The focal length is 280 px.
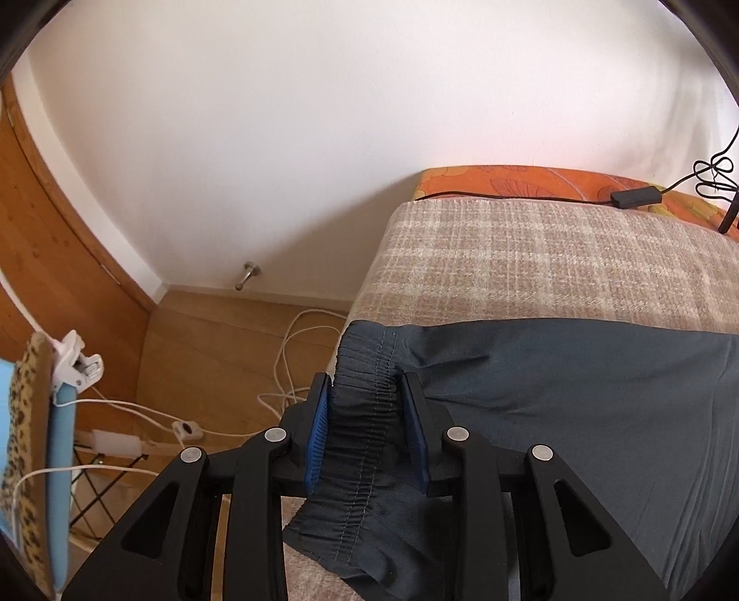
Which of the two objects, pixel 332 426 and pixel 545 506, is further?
pixel 332 426

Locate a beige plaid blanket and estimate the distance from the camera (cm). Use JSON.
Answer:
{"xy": [531, 264], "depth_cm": 17.5}

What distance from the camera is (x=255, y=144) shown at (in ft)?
1.24

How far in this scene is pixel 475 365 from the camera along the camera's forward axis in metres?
0.12

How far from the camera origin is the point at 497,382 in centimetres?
11.1

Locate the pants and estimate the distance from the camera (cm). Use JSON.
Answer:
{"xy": [578, 393], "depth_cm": 10.1}

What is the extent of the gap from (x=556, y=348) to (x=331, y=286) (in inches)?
21.74

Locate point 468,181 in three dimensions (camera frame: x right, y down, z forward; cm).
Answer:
(11.3, -14.1, 27.9)

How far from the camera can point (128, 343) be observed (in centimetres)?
82.6

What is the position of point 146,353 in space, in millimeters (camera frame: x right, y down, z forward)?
(-890, 184, 877)

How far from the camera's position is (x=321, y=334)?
687mm

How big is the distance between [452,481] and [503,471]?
0.01 metres

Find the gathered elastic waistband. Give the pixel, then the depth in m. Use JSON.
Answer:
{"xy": [365, 416], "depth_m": 0.112}

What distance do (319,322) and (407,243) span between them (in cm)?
51.1

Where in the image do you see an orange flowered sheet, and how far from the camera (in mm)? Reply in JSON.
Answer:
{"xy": [508, 183], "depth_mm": 258}

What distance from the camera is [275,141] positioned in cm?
36.5

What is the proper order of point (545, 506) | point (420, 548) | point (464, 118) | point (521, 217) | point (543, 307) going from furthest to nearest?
point (464, 118) → point (521, 217) → point (543, 307) → point (420, 548) → point (545, 506)

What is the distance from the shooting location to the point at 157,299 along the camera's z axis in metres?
1.06

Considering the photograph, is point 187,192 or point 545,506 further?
point 187,192

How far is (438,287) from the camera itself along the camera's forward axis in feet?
0.62

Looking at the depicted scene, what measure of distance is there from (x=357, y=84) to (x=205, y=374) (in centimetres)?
79.2
